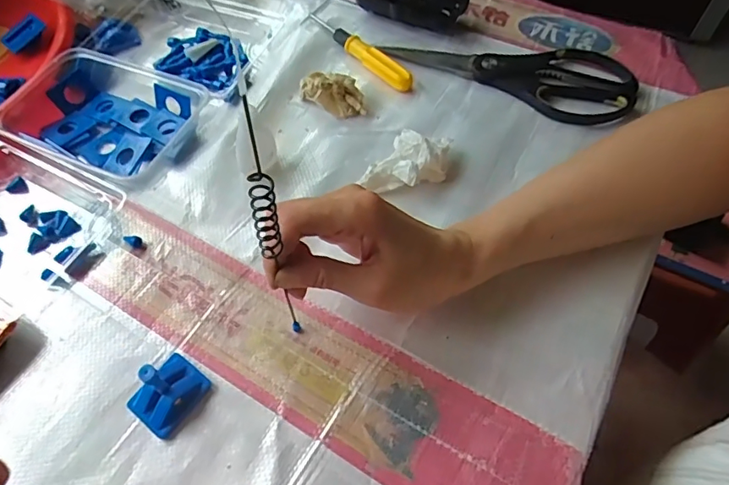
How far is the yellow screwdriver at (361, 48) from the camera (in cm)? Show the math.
Edge pixels: (309, 15), (412, 87)
Real span parallel to the image plane: about 11.9 cm
Span in the image = sqrt((412 - 309)^2 + (87 - 15)^2) = 126 px
Focal length: about 520 px
Distance from the camera = focal length * real span / span in the image = 520 * 11.9 / 126 = 49.1 cm
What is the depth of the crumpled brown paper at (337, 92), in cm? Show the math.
Edge pixels: (302, 79), (366, 113)
Real span parallel to the image plane: about 6.4 cm
Span in the image = sqrt((366 - 302)^2 + (113 - 79)^2) = 72 px
Distance from the camera = focal length * real span / span in the image = 520 * 6.4 / 72 = 46.2 cm
